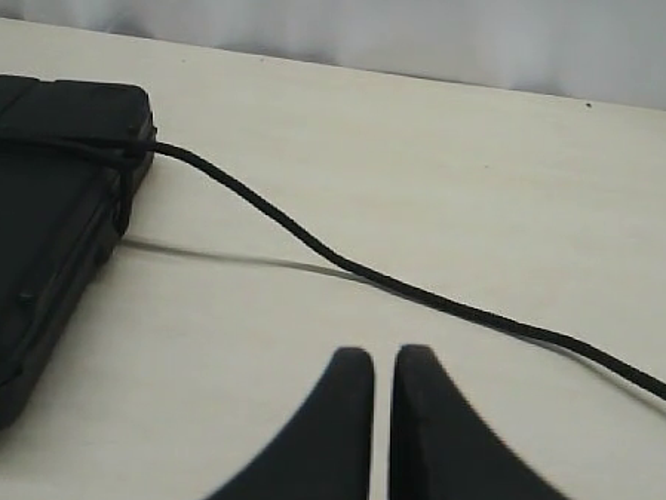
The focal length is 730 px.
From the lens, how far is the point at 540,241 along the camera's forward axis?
1.596 ft

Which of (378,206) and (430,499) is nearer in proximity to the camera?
(430,499)

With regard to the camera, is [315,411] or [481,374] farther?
[481,374]

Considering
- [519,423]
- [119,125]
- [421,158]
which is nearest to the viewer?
[519,423]

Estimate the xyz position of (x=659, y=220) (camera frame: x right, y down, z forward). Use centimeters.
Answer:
(23.6, -2.1, 52.1)

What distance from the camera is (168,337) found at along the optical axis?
0.38 m

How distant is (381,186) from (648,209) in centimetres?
19.8

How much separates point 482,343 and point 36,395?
0.737 feet

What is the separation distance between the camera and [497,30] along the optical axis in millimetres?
666

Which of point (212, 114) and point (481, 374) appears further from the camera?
point (212, 114)

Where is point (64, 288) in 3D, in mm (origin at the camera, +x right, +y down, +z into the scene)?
(-128, 18, 358)

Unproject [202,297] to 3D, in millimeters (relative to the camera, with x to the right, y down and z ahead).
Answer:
(-72, 26, 412)

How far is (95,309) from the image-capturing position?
398 millimetres

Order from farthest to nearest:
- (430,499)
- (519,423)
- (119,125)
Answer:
(119,125) > (519,423) > (430,499)

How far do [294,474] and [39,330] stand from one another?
28.4cm

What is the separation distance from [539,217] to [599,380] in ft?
0.52

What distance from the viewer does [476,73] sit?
69.2 cm

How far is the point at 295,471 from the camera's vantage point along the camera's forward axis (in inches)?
3.09

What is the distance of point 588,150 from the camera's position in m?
0.60

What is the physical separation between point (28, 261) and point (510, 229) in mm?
305

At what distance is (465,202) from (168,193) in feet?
0.68

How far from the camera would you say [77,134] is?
0.42 m

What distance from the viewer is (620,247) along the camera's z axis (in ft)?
1.60
